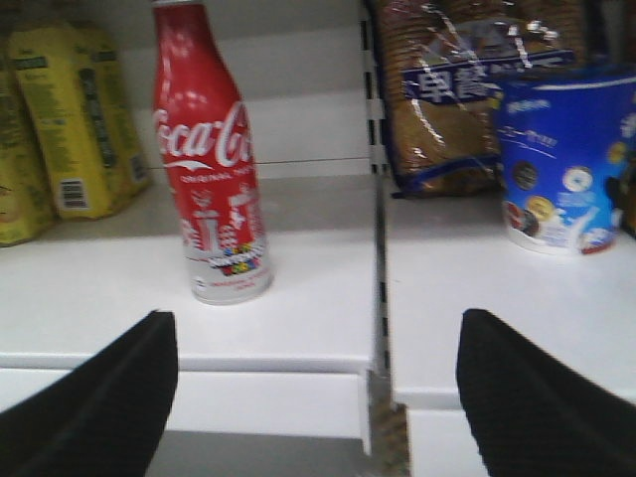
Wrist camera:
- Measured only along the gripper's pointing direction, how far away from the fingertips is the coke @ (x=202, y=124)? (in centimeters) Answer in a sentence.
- Along where the gripper points, the separation between its tips and the coke @ (x=202, y=124) is 16.0 centimetres.
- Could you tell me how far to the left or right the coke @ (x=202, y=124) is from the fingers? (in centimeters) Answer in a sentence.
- With respect to the gripper tips, the lateral displacement of the coke @ (x=202, y=124) is 5.9 centimetres left.
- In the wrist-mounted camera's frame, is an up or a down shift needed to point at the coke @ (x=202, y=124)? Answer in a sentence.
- In this camera frame, the fingers aim at the coke @ (x=202, y=124) once they move up.
